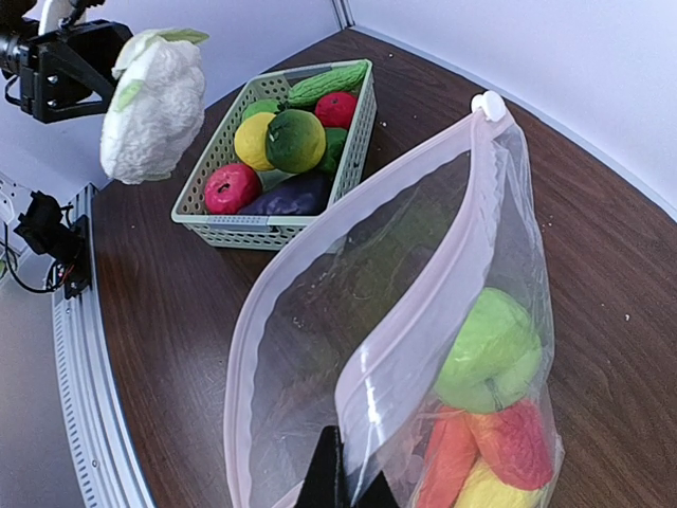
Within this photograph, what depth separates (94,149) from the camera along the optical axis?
2.124ft

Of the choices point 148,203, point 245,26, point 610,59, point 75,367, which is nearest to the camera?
point 610,59

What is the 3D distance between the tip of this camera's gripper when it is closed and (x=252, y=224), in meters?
0.296

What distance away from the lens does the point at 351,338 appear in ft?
1.188

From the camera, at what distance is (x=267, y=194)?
398mm

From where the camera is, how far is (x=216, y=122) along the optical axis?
0.643m

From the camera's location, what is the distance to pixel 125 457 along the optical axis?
13.32 inches

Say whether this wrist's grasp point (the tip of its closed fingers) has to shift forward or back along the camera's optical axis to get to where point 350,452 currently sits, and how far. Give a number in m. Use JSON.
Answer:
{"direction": "back", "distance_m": 0.017}

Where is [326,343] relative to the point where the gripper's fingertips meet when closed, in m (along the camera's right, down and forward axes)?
(-0.020, 0.041, 0.274)

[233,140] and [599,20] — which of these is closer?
[599,20]

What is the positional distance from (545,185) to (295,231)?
11.85 inches

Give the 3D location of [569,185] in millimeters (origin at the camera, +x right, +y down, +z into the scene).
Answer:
(277, -81, 375)

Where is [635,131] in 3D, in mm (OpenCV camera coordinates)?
(368, -152, 331)

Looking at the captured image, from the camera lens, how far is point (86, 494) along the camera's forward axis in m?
0.317

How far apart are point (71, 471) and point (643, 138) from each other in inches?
34.87

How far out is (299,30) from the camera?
0.715m

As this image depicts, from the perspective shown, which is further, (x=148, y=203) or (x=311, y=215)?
(x=148, y=203)

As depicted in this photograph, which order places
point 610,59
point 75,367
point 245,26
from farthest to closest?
1. point 245,26
2. point 75,367
3. point 610,59

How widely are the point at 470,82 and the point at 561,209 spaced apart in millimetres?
277

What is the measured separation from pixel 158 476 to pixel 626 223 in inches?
24.41

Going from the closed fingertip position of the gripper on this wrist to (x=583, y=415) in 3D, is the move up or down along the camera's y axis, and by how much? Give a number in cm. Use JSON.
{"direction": "down", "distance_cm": 9.5}

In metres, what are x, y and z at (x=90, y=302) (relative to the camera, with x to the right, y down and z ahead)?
(-0.416, 0.083, 0.485)

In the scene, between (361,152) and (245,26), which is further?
(245,26)

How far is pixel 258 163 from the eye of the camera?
423 mm

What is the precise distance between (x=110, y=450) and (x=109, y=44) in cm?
46.1

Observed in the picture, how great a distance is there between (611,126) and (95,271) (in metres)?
0.827

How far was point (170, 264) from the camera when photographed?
47.7 centimetres
